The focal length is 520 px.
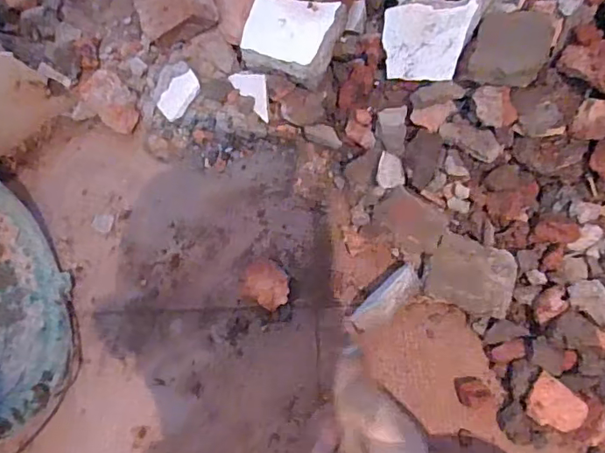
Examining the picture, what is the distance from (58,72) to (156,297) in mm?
276

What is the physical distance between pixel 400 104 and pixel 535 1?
6.71 inches

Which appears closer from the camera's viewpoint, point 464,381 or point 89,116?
point 464,381

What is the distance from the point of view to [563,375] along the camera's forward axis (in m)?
0.518

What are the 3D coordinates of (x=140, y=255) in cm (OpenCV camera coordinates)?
(-17.9, 3.3, 58.5)

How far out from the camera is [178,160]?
62.0cm

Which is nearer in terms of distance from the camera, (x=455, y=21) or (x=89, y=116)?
(x=455, y=21)

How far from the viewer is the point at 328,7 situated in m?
0.541

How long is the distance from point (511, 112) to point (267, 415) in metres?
0.392

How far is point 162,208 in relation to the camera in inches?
23.78

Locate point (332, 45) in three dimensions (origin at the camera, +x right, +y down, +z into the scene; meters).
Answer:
(0.032, -0.191, 0.553)

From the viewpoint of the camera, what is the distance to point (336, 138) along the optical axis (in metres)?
0.615

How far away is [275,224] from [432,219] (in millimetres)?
176

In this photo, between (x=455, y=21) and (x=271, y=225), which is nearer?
(x=455, y=21)

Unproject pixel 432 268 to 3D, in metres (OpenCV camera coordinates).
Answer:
(0.138, 0.045, 0.546)

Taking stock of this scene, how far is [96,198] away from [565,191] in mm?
529

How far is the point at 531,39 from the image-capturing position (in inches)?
19.20

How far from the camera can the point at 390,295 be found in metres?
0.534

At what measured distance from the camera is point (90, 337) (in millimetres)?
555

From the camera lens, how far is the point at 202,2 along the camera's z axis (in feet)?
1.882

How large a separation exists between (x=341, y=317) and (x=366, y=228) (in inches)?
3.95
